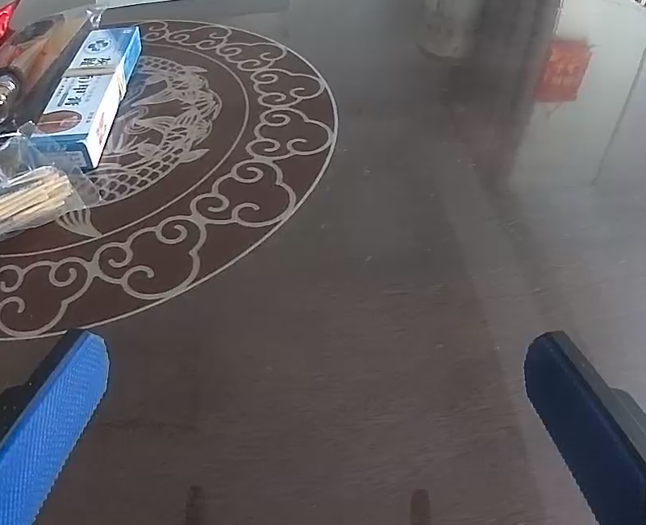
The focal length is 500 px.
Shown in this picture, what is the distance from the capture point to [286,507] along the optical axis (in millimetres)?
156

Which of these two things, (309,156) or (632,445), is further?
(309,156)

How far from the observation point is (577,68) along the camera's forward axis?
370 mm

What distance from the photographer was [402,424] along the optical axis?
0.583 feet

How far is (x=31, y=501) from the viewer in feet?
0.24

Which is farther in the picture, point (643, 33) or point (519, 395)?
point (643, 33)

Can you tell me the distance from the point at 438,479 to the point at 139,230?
17.5 cm

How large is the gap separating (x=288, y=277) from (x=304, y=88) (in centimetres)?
16.2

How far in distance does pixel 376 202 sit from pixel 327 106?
93 mm

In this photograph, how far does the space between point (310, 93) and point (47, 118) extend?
17.2 centimetres

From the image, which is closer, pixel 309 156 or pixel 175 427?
pixel 175 427

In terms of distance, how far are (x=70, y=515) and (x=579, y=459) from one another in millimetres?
160

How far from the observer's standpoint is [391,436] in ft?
0.57

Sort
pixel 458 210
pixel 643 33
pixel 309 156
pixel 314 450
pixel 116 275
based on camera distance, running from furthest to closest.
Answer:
pixel 643 33, pixel 309 156, pixel 458 210, pixel 116 275, pixel 314 450

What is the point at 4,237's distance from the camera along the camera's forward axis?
220 mm

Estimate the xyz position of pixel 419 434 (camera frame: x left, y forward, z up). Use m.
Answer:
(-0.036, 0.175, -0.064)

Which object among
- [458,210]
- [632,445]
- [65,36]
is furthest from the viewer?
[65,36]

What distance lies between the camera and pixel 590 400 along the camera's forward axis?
84 mm

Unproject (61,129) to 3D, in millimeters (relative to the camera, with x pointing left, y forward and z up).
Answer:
(150, 249, 72)

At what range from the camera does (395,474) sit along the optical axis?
6.50 inches

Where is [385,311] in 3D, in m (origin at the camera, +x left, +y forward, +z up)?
(-0.026, 0.210, -0.021)

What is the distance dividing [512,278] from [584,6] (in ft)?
1.55

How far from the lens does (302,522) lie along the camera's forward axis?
6.01 inches
